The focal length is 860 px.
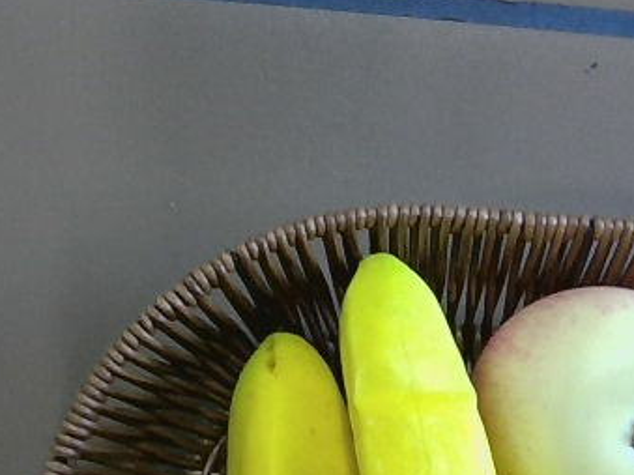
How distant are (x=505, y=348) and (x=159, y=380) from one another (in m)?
0.107

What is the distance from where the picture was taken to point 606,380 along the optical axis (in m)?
0.222

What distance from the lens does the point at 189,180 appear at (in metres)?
0.314

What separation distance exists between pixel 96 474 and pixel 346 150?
14.2 centimetres

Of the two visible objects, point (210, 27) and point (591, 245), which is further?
point (210, 27)

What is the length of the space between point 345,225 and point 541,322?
64 millimetres

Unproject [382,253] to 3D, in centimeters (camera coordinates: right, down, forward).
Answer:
(2.0, 0.5, 26.6)

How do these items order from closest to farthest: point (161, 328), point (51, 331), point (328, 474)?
point (328, 474) < point (161, 328) < point (51, 331)

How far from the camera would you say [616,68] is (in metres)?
0.320

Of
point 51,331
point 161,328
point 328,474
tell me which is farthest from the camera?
point 51,331

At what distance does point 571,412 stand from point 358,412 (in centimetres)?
5.5

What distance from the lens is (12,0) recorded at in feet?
1.068

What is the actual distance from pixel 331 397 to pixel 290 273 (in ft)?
0.149

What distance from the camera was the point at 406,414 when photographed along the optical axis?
0.218 m

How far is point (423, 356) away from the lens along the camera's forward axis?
0.228 m

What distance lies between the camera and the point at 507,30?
0.322m

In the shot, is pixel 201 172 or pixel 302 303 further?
pixel 201 172

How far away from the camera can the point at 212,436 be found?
28.6 centimetres

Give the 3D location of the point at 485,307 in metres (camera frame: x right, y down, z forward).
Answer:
(0.055, 0.023, 0.285)

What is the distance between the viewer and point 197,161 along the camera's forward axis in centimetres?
31.5

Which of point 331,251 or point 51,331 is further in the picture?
point 51,331

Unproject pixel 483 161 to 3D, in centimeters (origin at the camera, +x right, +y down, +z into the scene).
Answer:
(5.9, -2.7, 31.4)

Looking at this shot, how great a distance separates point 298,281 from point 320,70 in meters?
0.089
